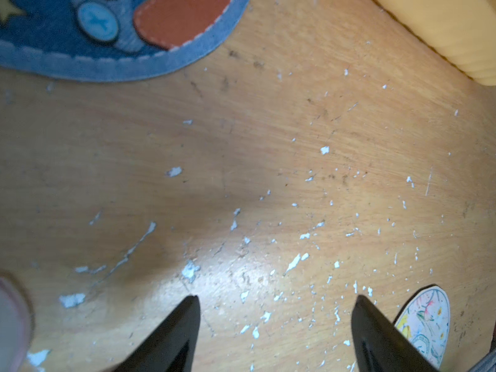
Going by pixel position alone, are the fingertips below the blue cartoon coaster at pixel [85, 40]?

yes

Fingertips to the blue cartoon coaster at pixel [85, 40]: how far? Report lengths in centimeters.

12.8

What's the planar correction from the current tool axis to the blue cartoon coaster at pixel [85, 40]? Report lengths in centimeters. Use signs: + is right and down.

(-7.3, -9.9)

